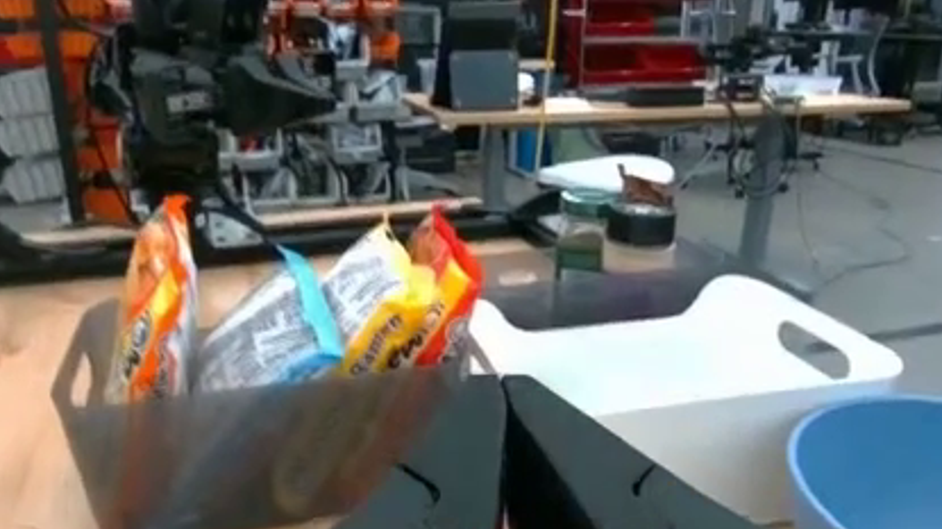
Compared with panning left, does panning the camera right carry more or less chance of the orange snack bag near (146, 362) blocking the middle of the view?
less
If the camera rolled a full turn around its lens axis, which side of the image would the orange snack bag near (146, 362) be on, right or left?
left
